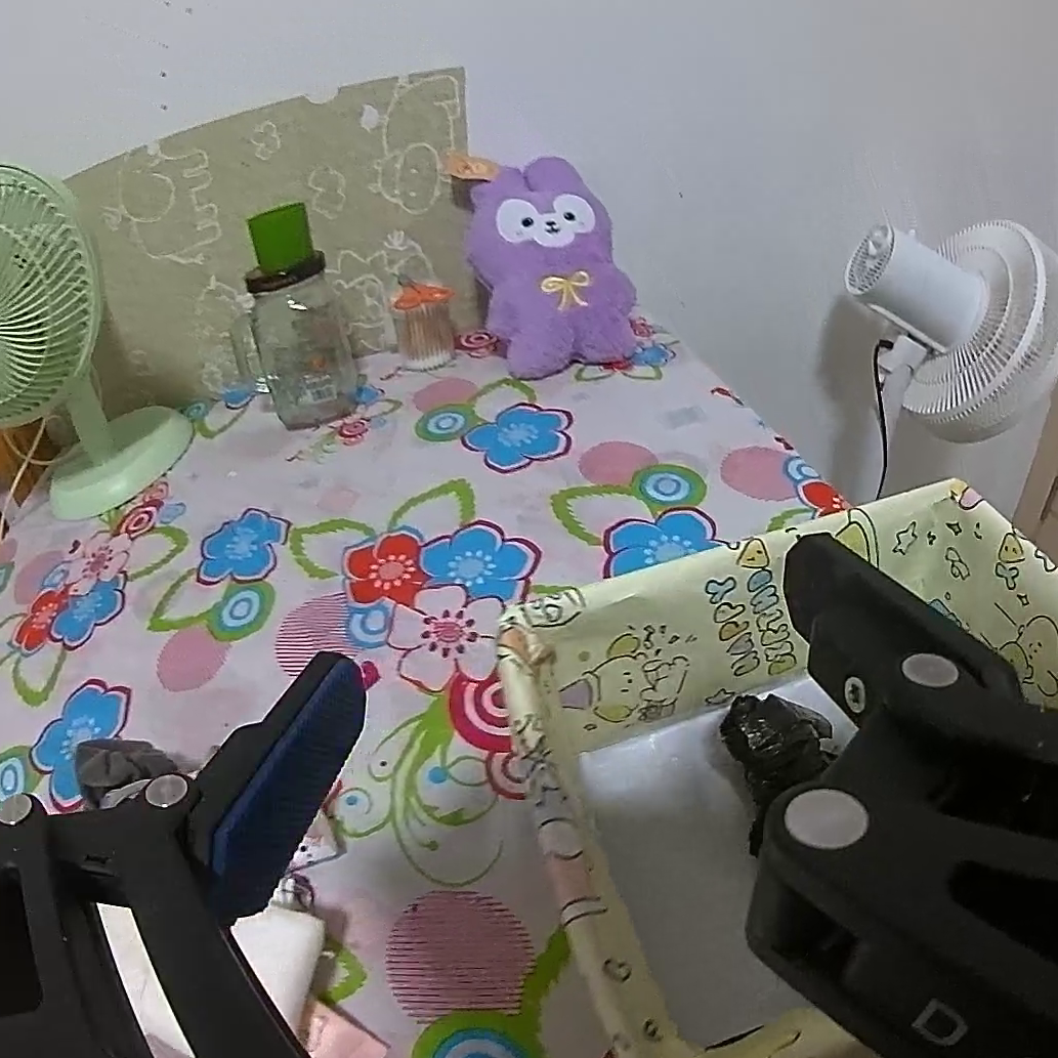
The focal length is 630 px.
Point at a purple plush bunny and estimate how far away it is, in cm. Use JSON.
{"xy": [539, 236], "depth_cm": 52.4}
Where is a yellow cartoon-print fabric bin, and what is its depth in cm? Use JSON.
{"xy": [584, 680], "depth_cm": 21.2}
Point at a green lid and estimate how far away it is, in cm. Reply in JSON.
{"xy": [283, 241], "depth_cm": 42.1}
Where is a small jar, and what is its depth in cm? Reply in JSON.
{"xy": [299, 328], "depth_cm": 45.0}
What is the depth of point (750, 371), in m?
0.81
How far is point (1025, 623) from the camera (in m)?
0.20
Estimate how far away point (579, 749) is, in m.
0.23
